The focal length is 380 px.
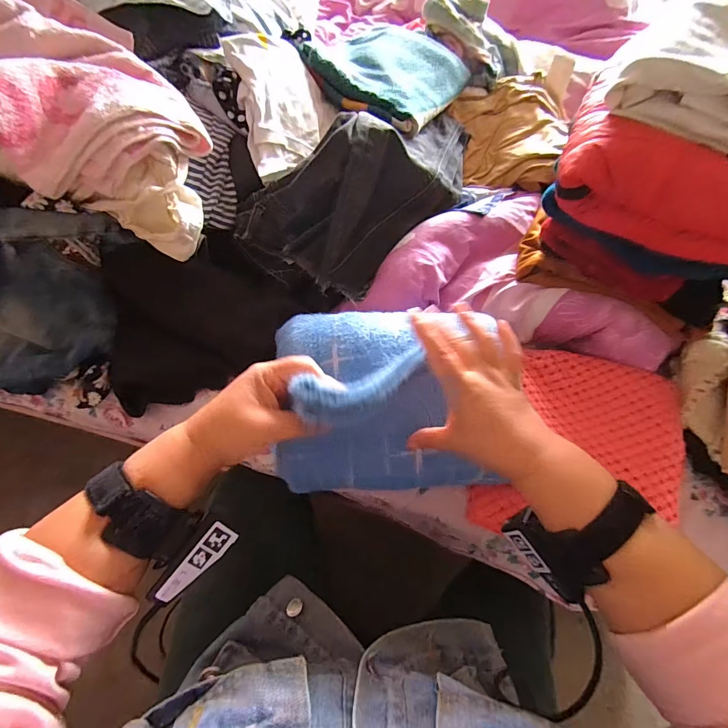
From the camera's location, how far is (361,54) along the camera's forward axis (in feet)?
1.985

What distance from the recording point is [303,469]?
13.77 inches

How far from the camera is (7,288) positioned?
1.387 feet

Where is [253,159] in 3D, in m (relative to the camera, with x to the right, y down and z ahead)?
(-0.148, -0.271, 0.501)

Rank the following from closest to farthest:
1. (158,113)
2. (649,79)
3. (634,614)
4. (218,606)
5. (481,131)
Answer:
(634,614) → (649,79) → (158,113) → (218,606) → (481,131)

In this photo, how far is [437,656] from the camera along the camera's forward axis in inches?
14.80

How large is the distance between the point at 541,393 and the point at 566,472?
0.666 ft

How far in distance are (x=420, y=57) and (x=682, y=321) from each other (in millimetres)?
560

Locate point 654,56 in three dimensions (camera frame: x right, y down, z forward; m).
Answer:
(0.246, -0.261, 0.319)

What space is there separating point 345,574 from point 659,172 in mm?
812

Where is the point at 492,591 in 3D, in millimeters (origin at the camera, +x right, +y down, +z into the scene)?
(200, 356, 588)

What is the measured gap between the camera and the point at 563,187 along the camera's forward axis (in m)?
0.362

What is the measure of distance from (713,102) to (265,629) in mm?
614

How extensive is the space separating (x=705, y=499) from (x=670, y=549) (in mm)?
258

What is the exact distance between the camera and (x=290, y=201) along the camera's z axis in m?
0.486

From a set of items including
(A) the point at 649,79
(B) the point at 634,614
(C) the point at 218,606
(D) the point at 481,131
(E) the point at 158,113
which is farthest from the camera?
(D) the point at 481,131

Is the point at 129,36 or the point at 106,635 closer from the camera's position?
the point at 106,635

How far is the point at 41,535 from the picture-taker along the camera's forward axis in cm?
23.6

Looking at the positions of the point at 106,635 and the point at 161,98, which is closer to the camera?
the point at 106,635

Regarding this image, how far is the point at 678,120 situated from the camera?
340 mm

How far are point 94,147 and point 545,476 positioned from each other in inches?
19.45

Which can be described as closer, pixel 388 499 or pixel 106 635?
pixel 106 635

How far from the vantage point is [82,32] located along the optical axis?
41.9 centimetres
